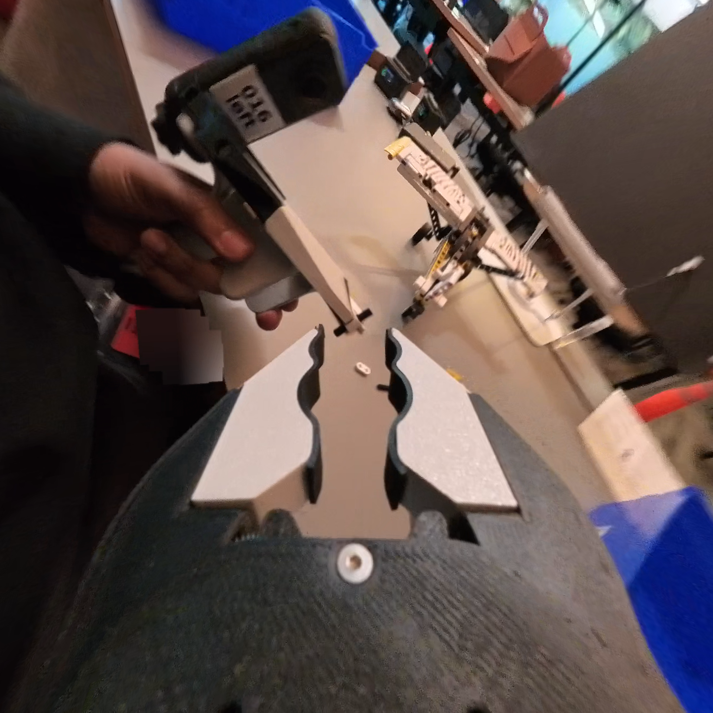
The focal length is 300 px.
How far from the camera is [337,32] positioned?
1.400 ft

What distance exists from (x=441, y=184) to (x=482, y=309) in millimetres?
206

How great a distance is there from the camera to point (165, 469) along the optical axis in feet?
0.227

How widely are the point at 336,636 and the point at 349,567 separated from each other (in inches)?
0.41

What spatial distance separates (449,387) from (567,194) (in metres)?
0.545

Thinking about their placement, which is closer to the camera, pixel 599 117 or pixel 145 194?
pixel 145 194

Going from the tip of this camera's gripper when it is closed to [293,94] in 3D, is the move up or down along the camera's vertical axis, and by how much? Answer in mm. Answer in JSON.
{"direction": "up", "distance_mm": 152}

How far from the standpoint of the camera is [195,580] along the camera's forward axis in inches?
1.88

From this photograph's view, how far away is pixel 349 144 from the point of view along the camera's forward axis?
49.5cm

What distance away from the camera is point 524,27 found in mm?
1689

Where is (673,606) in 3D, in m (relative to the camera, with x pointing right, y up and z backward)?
(0.374, -0.295, -0.353)

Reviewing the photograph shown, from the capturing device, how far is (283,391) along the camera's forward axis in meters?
0.093

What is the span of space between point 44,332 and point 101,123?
732 millimetres

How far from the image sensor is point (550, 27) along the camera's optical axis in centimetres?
389.7

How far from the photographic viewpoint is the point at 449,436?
78mm

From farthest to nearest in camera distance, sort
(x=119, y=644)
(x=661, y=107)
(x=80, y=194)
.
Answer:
(x=661, y=107) > (x=80, y=194) > (x=119, y=644)

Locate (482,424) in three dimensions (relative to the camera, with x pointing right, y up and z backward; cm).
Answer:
(3.4, -1.9, -8.2)

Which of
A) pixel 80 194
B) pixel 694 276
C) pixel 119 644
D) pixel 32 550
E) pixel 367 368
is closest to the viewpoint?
pixel 119 644

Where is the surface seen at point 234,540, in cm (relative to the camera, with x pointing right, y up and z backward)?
(-2.3, -3.5, -5.7)

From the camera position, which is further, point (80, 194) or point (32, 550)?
point (80, 194)

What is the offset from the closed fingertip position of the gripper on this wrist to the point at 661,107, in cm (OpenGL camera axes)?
(43.2, 33.7, -27.0)

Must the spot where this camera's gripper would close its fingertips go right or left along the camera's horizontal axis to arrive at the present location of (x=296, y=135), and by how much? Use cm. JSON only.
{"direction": "left", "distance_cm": 8.4}

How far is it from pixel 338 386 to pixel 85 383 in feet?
0.561

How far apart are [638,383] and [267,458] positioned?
7.361ft

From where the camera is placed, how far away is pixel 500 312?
52.4 centimetres

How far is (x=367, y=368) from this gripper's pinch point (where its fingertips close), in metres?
0.142

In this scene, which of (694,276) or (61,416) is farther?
(694,276)
